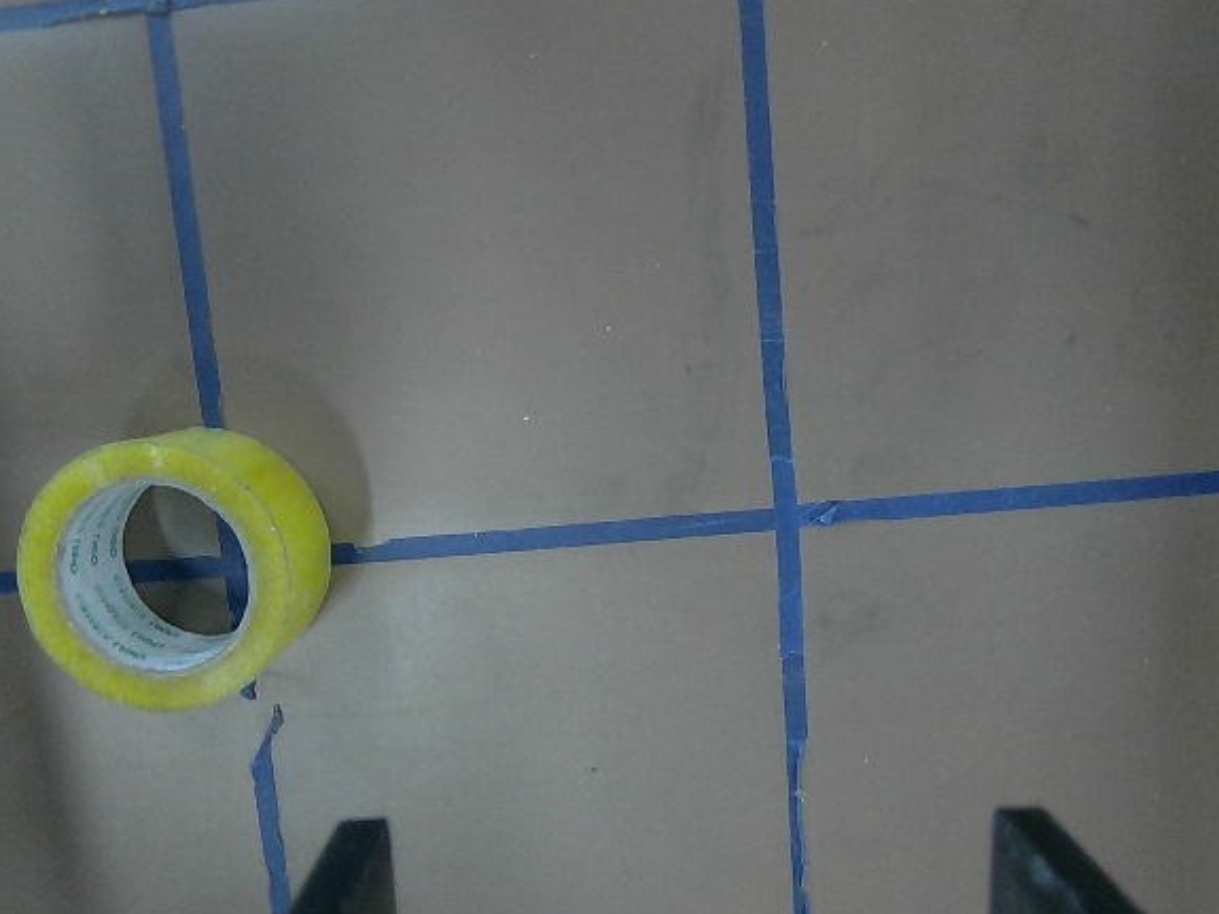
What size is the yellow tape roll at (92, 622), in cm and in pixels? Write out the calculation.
True size ≈ 12.1 cm
Opposite edges: (64, 668), (276, 455)
Size in pixels = √((276 − 64)² + (668 − 455)²) = 301 px
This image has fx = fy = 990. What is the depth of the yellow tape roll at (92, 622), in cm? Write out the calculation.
Depth = focal length × true size ÷ size in pixels = 990 × 12.1 ÷ 301 = 39.8 cm
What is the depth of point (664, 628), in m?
0.442
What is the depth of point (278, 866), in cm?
46.6
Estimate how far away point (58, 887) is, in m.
0.471
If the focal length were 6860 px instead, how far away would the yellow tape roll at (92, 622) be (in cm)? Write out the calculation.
Depth = focal length × true size ÷ size in pixels = 6860 × 12.1 ÷ 301 = 275.8 cm
